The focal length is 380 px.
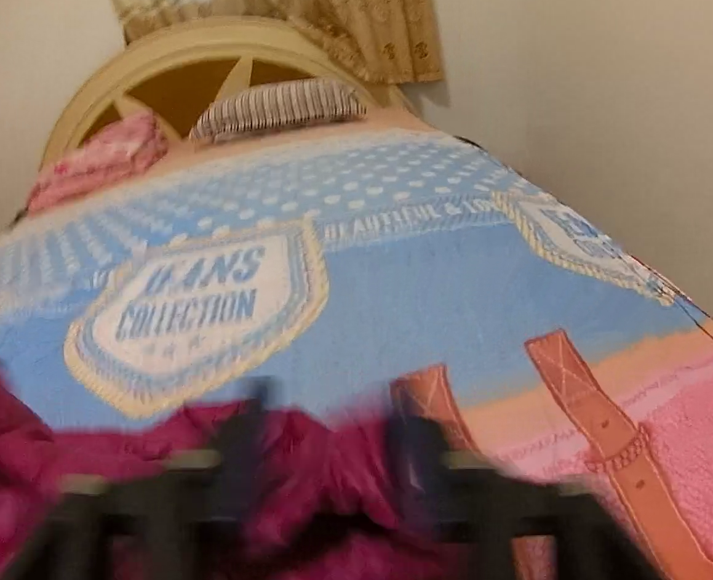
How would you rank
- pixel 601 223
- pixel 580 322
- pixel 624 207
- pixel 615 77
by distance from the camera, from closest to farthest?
pixel 580 322, pixel 615 77, pixel 624 207, pixel 601 223

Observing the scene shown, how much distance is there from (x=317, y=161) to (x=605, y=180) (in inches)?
43.86

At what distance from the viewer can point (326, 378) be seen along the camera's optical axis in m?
0.300

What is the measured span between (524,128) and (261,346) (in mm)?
1851

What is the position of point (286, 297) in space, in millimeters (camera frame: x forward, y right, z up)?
(399, -75, -8)

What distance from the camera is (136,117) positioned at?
1305 mm

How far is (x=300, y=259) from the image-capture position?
1.527 ft

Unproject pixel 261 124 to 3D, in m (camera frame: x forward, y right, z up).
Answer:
(1.208, -0.325, 0.585)

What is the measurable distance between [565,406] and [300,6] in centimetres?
169.7

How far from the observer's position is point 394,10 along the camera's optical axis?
4.173 ft

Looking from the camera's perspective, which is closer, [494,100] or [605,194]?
[605,194]

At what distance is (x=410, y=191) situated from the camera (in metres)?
0.618

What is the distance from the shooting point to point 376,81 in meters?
1.442

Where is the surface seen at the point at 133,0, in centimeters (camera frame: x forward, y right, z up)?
(107.2, -95.0, 129.2)

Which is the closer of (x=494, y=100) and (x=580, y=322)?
(x=580, y=322)

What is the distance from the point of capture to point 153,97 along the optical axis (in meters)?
1.330

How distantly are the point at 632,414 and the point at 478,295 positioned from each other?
7.66 inches

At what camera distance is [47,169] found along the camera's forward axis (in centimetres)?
103.3

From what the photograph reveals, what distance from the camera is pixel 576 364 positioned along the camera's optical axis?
0.276 meters

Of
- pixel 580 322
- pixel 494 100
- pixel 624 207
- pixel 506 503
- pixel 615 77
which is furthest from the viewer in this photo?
pixel 494 100

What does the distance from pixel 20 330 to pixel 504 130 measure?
6.476 feet

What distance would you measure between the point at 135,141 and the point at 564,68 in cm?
173.9

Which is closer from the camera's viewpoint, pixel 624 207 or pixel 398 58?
pixel 624 207
